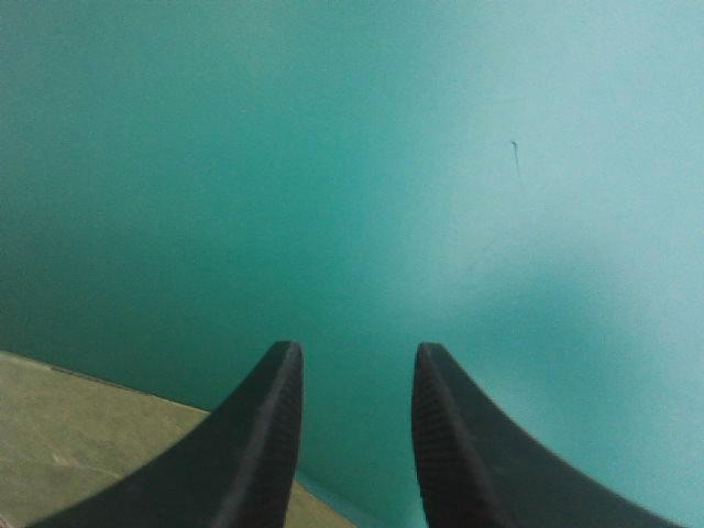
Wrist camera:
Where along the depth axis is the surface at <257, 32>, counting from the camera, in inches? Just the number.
11.3
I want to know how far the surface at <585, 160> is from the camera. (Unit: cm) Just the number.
22.7
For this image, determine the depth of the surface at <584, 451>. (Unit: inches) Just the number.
8.7
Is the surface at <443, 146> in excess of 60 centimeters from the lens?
no
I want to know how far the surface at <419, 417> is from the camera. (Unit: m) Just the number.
0.111
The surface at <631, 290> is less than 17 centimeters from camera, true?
no
